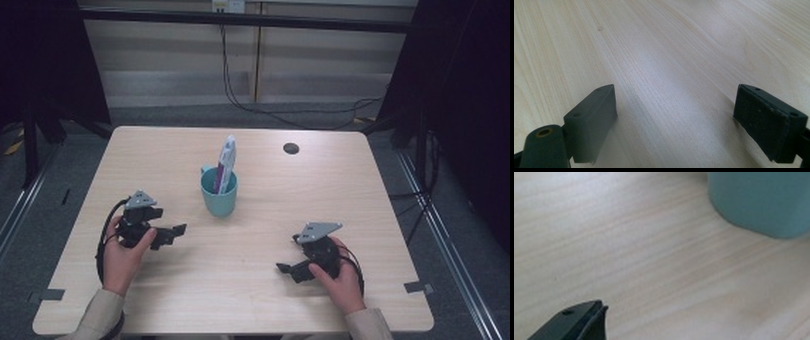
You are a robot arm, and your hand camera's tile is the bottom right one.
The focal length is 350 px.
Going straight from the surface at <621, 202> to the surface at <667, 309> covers 0.073m.
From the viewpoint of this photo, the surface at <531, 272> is 0.169m away.
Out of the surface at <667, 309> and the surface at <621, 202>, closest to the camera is the surface at <667, 309>.
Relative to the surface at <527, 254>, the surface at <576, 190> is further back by 0.031m.
